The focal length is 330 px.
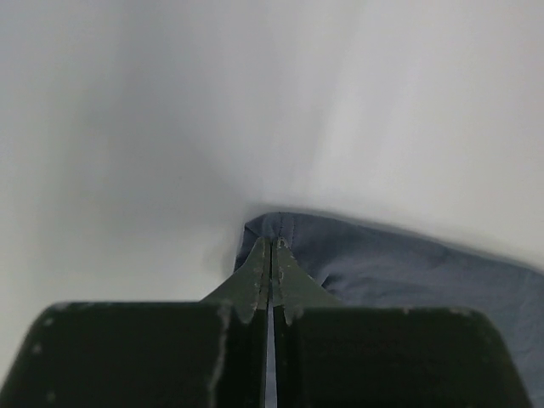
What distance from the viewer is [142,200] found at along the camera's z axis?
144 millimetres

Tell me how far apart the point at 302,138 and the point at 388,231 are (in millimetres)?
69

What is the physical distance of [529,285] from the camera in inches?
8.02

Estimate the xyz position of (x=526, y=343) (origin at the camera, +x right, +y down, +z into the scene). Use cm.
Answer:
(17.1, 9.3, 21.7)

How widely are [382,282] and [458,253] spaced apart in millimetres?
48

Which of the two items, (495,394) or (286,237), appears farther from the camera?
(286,237)

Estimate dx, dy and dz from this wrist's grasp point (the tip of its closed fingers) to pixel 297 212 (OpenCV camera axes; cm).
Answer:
(1.4, -1.4, 1.2)

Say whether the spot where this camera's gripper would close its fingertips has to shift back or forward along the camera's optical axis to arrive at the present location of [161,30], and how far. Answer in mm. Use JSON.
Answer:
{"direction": "back", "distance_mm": 23}

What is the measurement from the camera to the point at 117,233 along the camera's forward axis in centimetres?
14.6

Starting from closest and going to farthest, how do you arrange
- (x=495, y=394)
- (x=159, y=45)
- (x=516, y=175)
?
1. (x=495, y=394)
2. (x=159, y=45)
3. (x=516, y=175)

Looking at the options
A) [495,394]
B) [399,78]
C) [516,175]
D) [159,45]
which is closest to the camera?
[495,394]

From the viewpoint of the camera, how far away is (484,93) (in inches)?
6.30

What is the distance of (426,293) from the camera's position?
7.47 inches

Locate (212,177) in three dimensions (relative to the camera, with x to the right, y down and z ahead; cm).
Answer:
(-2.7, -1.2, 14.7)

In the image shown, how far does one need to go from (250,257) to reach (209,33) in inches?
3.51

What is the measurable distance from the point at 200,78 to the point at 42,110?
62 millimetres

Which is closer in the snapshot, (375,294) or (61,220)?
(61,220)

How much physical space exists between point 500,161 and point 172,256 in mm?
177

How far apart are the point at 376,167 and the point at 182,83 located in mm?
97

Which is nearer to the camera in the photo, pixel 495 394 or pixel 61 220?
pixel 495 394

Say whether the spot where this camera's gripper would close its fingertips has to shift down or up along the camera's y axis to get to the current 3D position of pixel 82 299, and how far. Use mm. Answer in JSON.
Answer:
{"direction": "down", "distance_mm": 27}

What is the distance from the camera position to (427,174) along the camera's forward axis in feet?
0.55

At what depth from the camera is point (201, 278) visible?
160 mm

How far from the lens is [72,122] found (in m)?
0.13

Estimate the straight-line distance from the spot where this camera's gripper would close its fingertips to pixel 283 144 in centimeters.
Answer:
4.6

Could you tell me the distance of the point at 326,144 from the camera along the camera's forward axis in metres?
0.15

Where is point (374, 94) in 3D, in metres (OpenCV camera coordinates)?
(0.047, -0.050, 0.150)
